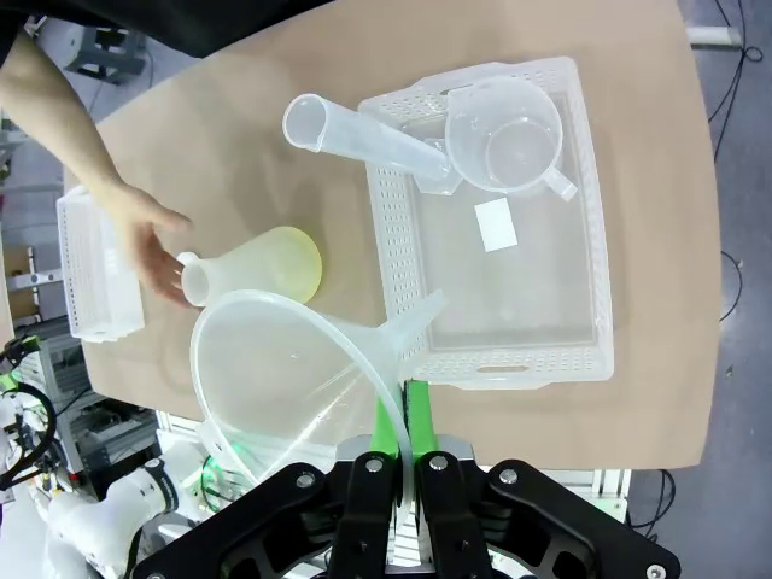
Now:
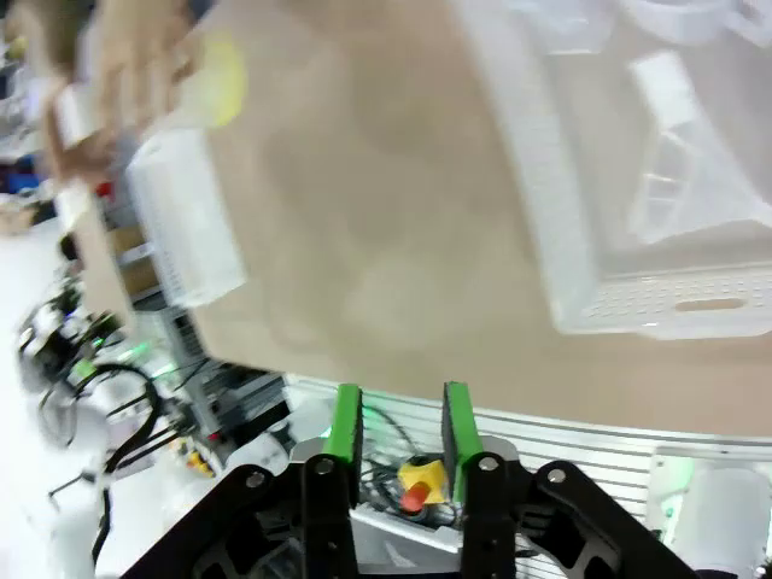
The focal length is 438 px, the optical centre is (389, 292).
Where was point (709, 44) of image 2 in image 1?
[530, 195]
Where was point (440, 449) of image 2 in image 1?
hidden
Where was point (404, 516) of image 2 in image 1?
hidden
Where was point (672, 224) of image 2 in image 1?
[485, 316]
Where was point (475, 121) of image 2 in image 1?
[355, 229]
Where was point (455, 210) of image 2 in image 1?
[331, 292]
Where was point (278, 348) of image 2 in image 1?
[164, 388]
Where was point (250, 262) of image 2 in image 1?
[150, 310]
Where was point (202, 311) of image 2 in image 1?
[93, 349]
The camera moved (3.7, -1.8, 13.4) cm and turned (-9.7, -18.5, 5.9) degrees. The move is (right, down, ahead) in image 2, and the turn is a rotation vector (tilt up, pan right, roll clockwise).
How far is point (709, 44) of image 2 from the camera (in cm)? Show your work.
Match in image 1: (530, 195)
Lens distortion: too large to triangulate
Estimated depth ≈ 20.4 cm
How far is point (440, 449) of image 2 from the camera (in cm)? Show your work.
Match in image 1: hidden, so can't triangulate
Estimated depth ≈ 74.8 cm
